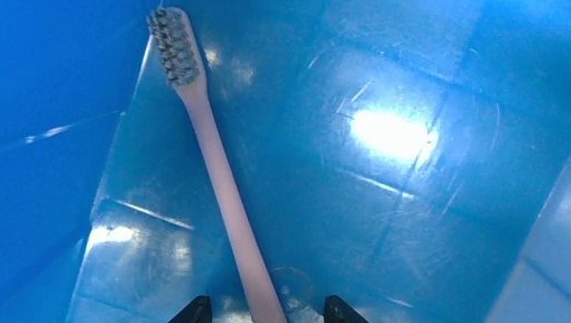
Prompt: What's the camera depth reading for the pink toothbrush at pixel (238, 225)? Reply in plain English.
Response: Approximately 144 millimeters.

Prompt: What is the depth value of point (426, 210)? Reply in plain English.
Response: I'd estimate 147 millimeters.

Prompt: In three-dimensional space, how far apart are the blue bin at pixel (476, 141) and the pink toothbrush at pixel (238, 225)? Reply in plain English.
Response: It comes to 74 millimeters.

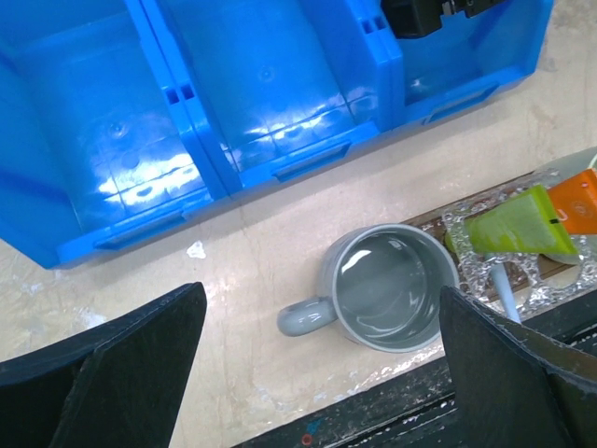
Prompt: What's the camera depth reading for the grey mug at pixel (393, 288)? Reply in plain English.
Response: Approximately 351 millimeters.

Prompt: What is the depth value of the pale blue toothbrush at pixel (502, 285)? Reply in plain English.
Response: I'd estimate 277 millimeters.

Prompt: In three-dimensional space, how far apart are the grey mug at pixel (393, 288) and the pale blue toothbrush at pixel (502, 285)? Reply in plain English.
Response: It comes to 98 millimeters.

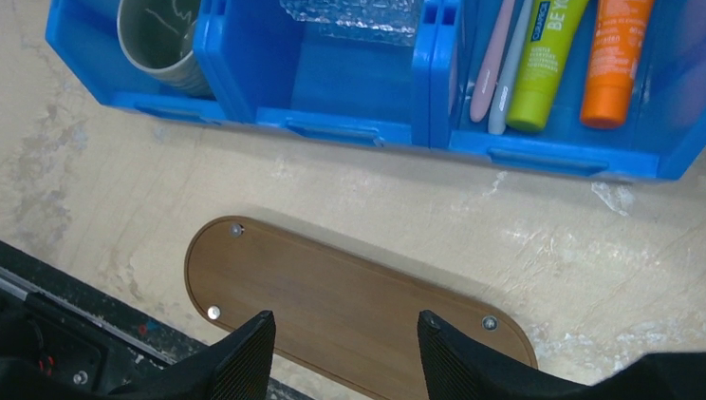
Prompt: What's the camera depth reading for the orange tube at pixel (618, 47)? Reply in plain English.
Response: Approximately 281 millimeters.

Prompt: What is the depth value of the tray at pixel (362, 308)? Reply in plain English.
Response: I'd estimate 326 millimeters.

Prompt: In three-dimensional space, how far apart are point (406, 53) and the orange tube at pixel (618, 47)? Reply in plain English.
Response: It comes to 155 millimeters.

